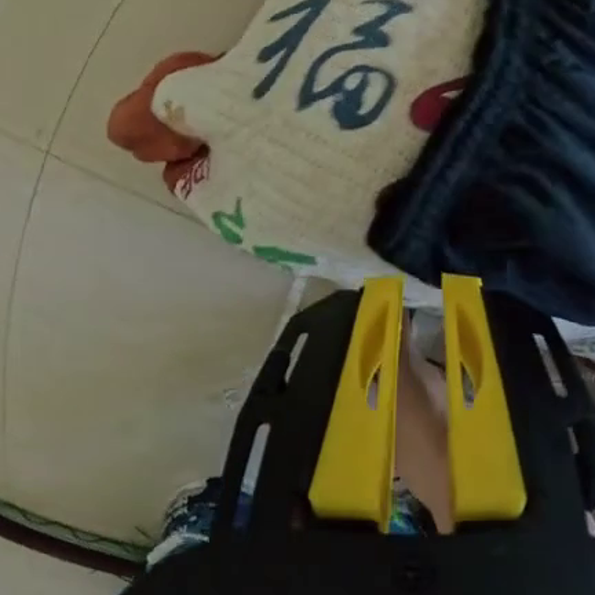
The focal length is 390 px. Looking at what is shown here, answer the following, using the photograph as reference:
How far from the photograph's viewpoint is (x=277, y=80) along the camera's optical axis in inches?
7.71

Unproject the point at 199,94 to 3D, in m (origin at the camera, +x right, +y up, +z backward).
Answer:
(-0.070, 0.125, -0.228)

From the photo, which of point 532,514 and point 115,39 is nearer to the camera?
point 532,514

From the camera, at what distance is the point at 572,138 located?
186 millimetres

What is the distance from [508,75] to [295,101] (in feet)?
0.41

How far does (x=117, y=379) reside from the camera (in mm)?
724

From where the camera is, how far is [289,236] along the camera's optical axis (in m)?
0.25

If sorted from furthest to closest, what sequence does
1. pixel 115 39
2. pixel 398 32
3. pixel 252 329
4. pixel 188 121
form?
1. pixel 252 329
2. pixel 115 39
3. pixel 188 121
4. pixel 398 32

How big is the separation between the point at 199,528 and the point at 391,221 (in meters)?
0.71

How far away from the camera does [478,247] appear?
0.21 m

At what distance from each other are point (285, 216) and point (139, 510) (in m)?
0.90

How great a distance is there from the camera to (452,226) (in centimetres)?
20.7

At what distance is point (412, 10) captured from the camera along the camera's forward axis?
6.84 inches

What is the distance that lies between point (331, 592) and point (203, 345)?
70.1cm

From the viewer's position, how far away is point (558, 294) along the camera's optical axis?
22.6 centimetres

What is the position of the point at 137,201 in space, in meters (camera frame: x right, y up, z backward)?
(-0.272, 0.149, -0.619)

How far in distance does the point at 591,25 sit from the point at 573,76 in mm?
46

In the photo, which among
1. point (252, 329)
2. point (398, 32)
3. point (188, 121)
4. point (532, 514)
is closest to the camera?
point (532, 514)

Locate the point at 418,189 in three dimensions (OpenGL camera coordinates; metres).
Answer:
(0.063, 0.058, -0.194)

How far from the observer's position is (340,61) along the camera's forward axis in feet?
0.60

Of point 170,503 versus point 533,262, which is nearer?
point 533,262

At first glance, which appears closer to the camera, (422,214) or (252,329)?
(422,214)

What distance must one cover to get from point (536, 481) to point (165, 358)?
73.3 centimetres
